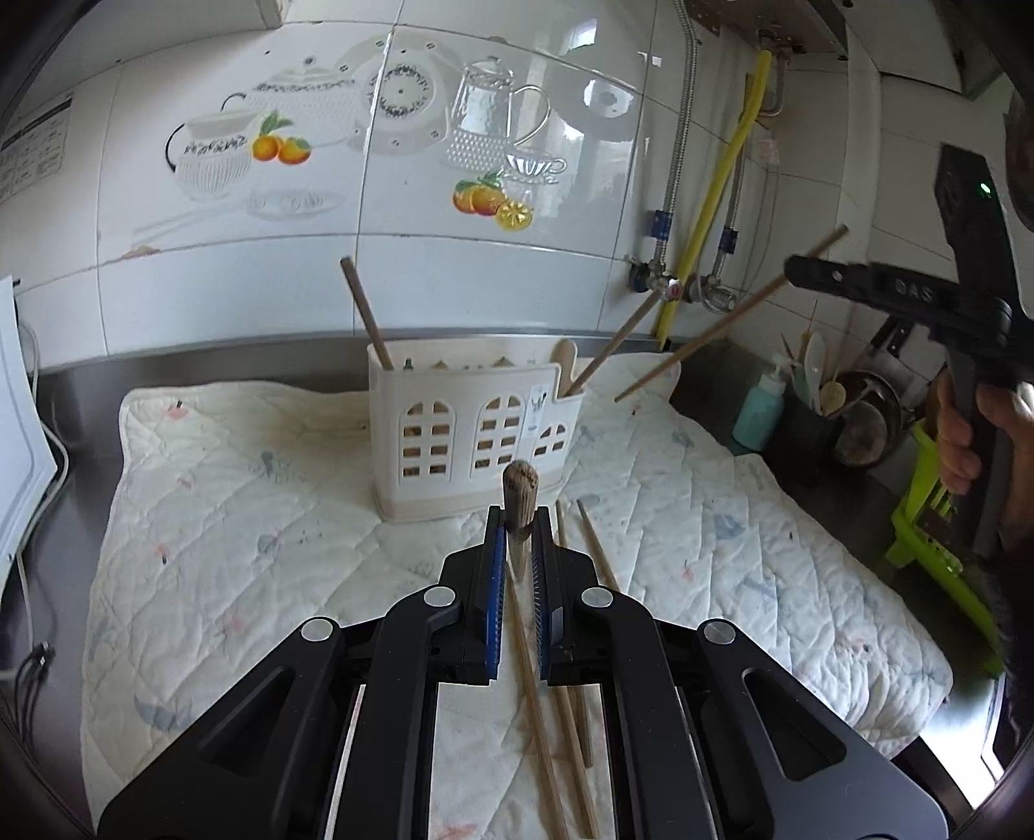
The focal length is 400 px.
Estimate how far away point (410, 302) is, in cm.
42.6
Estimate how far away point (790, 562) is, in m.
0.34
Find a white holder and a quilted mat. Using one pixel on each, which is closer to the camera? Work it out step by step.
White holder: at (475, 427), depth ≈ 31.6 cm
Quilted mat: at (227, 517), depth ≈ 27.7 cm
Depths: 27.7 < 31.6
Answer: quilted mat
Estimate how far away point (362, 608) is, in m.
0.24
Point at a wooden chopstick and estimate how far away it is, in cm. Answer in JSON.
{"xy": [521, 495], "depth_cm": 13.1}
